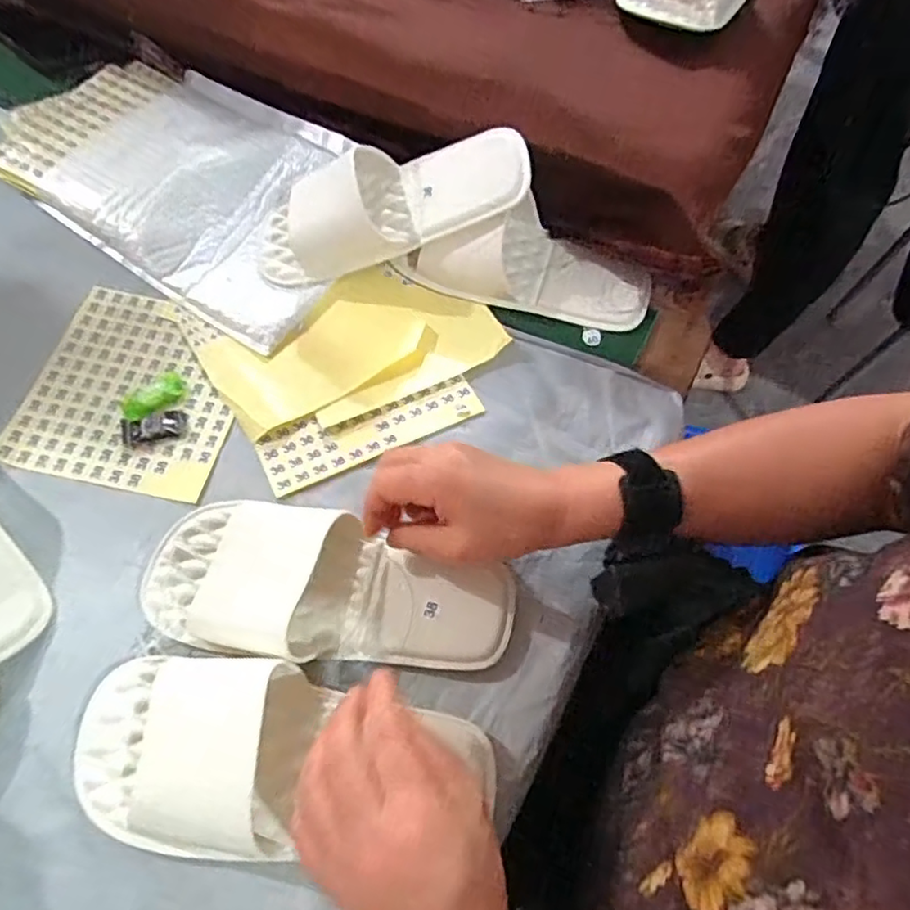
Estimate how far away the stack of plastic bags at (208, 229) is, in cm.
57.3
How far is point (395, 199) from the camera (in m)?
0.487
